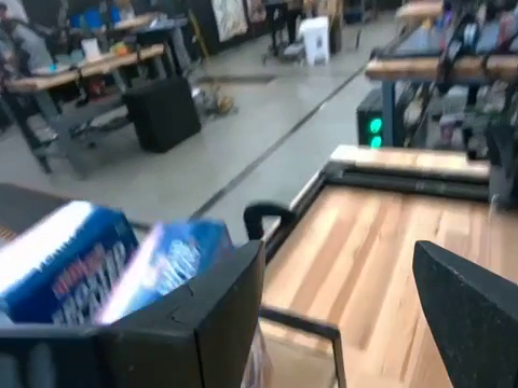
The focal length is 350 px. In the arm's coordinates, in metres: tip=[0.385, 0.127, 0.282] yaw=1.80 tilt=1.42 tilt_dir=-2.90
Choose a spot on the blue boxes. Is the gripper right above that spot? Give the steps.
Blue boxes: at (63, 264)
Spot straight below the gripper: below the picture
Offset right in the picture ≈ -0.137 m
Offset up in the picture ≈ 0.046 m
Picture right, in the arm's axes = (cos(yaw), sin(yaw)) = (cos(1.80), sin(1.80)) = (-0.227, 0.974)
Picture up, in the arm's axes = (-sin(yaw), cos(yaw)) = (-0.974, -0.227)
Move = offset right × picture right + offset up × picture up = -0.137 × (-0.227, 0.974) + 0.046 × (-0.974, -0.227) = (-0.014, -0.144) m
Goal = tip + move = (0.385, 0.127) + (-0.014, -0.144) = (0.371, -0.017) m
Distance to move = √((-0.014)² + (-0.144)²) = 0.145 m
Lined up (within 0.02 m)? 0.145 ≥ 0.02, so no
